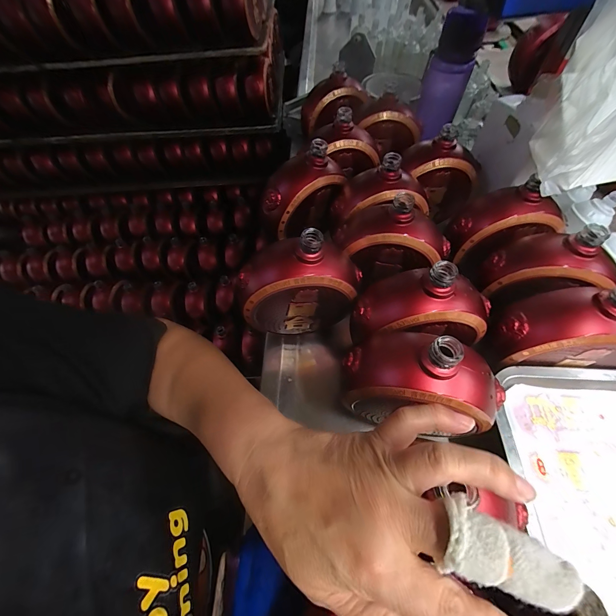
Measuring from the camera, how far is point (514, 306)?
0.305m

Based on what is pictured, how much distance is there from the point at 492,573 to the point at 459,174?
0.447m

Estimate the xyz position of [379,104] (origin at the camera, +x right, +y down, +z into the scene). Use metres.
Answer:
(0.119, -0.335, 0.477)

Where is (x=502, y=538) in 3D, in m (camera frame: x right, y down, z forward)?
(0.085, 0.101, 0.126)

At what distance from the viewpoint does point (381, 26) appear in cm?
79.5

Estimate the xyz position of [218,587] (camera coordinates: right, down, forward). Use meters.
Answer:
(-0.070, 0.219, 0.226)

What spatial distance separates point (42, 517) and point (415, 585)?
0.636 feet

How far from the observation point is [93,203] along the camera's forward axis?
1.147 m

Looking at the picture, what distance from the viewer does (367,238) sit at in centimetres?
32.5

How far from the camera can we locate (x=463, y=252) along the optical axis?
1.253ft

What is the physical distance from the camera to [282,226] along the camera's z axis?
39.7cm

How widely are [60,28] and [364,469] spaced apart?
1041 millimetres

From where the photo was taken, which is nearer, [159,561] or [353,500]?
[353,500]

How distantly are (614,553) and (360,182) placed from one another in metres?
0.434

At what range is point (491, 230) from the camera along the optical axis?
14.06 inches

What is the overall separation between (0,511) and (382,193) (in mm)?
406

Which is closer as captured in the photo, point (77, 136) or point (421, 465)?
point (421, 465)

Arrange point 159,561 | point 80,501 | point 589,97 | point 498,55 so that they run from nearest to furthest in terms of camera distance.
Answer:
point 80,501 < point 159,561 < point 589,97 < point 498,55

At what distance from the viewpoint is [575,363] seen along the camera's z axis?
0.290 metres

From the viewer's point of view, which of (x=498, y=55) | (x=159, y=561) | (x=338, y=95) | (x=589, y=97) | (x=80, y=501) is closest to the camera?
(x=80, y=501)

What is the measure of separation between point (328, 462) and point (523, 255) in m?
0.329

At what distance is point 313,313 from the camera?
0.333 metres

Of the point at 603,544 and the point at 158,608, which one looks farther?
the point at 603,544
